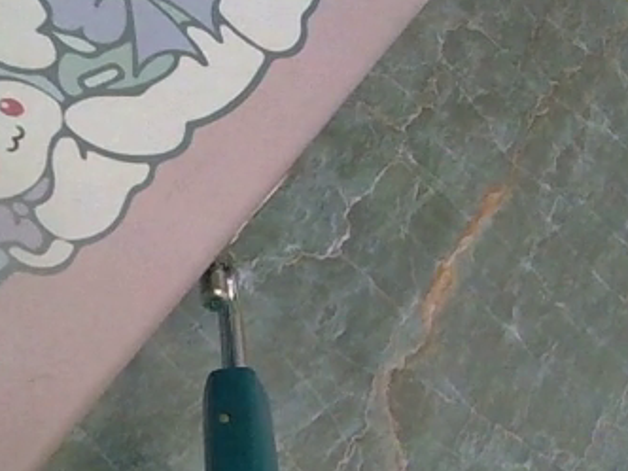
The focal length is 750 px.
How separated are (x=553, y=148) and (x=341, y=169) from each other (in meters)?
0.080

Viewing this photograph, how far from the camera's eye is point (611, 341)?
0.221m

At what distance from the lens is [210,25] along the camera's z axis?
0.088 meters

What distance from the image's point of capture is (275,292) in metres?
0.169

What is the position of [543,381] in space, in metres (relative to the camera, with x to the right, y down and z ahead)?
(0.061, 0.039, 0.202)

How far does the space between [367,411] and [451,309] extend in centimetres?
3.9

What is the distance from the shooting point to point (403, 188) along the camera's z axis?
199 millimetres

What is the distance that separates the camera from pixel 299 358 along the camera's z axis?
0.166 metres

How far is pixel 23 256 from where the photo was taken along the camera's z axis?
6.8 centimetres

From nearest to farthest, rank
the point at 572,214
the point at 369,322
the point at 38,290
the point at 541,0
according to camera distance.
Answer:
the point at 38,290 < the point at 369,322 < the point at 572,214 < the point at 541,0

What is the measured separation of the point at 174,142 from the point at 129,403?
3.11 inches

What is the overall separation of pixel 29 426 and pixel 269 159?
1.54 inches

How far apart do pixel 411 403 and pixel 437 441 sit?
11 mm

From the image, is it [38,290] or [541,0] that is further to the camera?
[541,0]

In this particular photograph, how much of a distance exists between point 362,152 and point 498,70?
0.211 feet

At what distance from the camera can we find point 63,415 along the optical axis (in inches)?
2.57

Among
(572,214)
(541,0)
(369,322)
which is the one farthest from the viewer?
(541,0)

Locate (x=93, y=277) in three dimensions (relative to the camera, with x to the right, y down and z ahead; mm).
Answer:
(-21, 4, 71)

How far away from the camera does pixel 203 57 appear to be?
86 mm

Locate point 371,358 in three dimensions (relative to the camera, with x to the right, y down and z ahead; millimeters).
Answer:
(13, 29, 176)

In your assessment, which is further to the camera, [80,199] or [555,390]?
[555,390]

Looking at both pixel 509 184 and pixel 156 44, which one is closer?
pixel 156 44

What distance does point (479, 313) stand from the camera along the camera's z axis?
198 mm
